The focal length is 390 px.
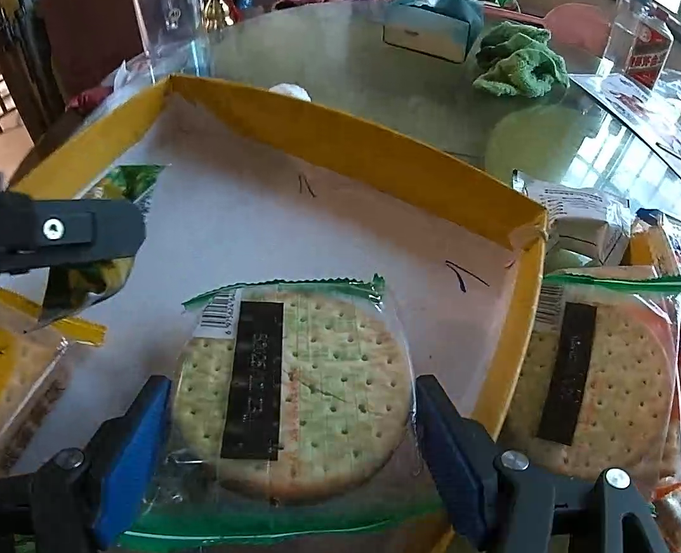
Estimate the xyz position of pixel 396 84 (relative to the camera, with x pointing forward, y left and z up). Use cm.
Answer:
(29.8, -5.1, 16.1)

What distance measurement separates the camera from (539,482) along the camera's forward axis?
67 mm

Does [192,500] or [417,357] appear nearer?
[192,500]

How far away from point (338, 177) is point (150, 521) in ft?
0.584

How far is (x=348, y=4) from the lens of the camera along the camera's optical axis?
430mm

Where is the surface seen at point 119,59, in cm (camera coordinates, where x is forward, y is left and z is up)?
(89.4, 63.4, 66.0)

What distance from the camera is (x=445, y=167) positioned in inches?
6.73

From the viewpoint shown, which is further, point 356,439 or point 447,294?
point 447,294

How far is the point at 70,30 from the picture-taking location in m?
0.735

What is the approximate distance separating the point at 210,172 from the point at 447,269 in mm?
136

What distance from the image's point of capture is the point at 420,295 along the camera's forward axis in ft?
0.561

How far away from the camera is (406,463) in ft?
0.349

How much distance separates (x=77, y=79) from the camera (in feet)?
2.804

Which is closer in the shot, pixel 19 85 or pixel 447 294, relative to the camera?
pixel 447 294

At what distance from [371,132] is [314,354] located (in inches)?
4.53

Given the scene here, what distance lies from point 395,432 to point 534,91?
34.2 cm

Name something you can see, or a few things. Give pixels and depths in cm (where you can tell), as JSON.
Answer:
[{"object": "glass table", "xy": [358, 67]}, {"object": "green cloth", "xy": [516, 61], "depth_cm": 29.6}, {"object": "round cracker pack", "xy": [294, 390], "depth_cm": 10.7}, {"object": "tissue box", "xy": [434, 23], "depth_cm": 30.9}, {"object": "tall clear glass", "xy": [167, 4]}]

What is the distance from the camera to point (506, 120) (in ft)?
0.935
